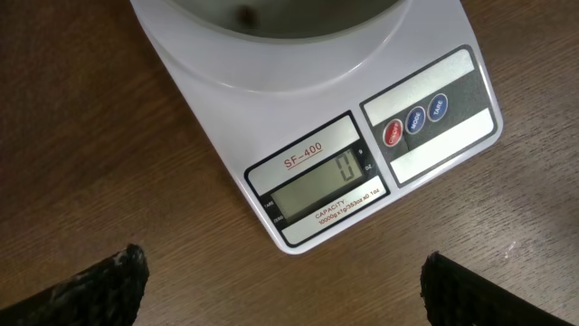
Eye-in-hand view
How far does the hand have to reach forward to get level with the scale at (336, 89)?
8.8cm forward.
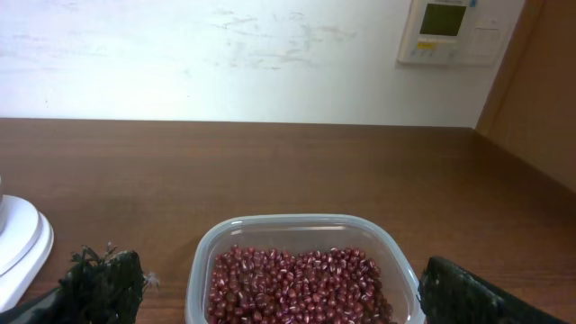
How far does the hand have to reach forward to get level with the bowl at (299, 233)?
13.8cm forward.
